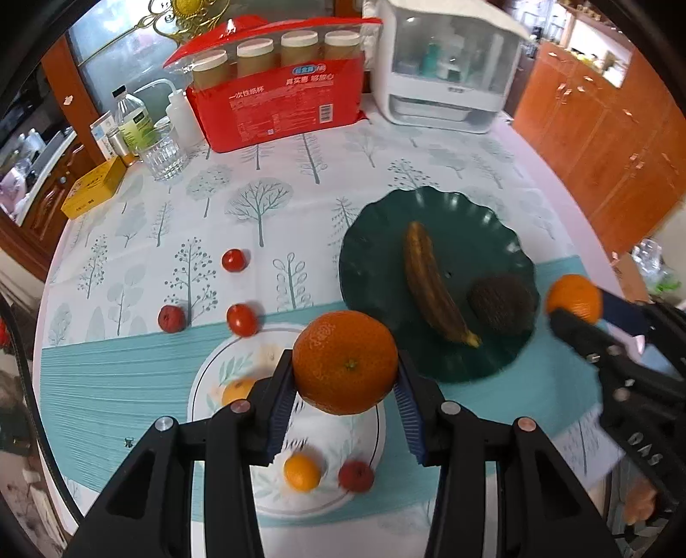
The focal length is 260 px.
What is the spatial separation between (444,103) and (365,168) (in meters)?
0.21

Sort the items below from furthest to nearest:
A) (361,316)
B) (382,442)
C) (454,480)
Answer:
(382,442)
(361,316)
(454,480)

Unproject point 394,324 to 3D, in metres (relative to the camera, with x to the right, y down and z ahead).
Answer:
(0.052, 0.033, 0.255)

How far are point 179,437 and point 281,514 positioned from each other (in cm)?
21.2

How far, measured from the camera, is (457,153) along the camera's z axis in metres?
0.39

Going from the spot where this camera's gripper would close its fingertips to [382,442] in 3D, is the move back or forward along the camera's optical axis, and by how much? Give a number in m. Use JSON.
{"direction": "forward", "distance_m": 0.089}

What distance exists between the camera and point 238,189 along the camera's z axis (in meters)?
0.35

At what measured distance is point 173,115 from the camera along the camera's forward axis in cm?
34.0

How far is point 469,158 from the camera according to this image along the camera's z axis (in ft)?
1.27

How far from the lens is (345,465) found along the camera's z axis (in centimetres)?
19.4

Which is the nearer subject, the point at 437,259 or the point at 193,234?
the point at 437,259

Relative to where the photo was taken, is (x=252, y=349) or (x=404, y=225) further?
(x=404, y=225)

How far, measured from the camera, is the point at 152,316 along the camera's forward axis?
0.27 metres

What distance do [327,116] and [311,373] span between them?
0.45 meters

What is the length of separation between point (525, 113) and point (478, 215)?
2080mm

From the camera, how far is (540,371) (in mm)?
239

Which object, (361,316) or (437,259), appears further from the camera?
(437,259)

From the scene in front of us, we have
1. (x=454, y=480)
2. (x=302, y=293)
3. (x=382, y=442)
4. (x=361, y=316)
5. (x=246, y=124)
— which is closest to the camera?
(x=454, y=480)

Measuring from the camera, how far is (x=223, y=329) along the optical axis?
0.869 ft

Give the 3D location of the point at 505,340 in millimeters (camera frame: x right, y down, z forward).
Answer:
(170, 51, 233)

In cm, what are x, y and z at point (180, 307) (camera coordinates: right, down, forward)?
(-19.3, 1.9, 27.5)

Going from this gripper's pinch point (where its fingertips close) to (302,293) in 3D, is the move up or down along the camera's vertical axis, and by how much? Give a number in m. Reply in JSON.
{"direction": "up", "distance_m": 0.032}

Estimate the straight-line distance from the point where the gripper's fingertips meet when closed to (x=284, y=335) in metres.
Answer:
0.14

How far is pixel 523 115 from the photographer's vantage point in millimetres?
1366

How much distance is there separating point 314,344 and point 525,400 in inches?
10.81

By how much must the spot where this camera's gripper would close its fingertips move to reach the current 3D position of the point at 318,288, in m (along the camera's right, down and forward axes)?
(-0.025, -0.037, 0.155)

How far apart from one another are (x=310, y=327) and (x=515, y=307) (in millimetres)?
211
